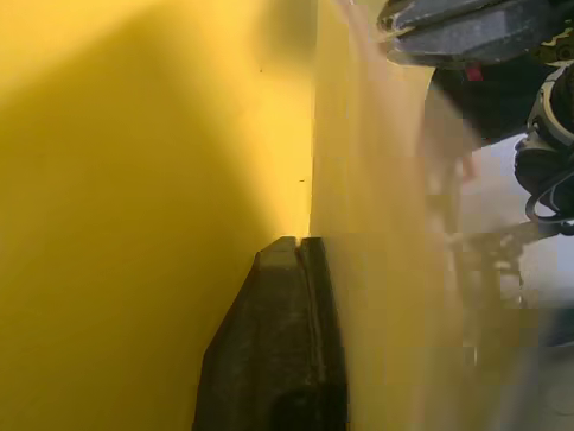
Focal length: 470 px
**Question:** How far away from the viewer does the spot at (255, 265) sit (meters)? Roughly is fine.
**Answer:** 0.08 m

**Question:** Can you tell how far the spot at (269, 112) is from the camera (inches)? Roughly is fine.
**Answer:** 5 in

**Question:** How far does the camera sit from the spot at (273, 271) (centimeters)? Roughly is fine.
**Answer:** 7 cm

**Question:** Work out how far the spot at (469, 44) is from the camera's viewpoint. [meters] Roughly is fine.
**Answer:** 0.11 m

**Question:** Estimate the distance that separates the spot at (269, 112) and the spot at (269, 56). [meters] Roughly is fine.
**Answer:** 0.02 m

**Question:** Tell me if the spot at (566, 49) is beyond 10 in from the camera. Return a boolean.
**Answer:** false

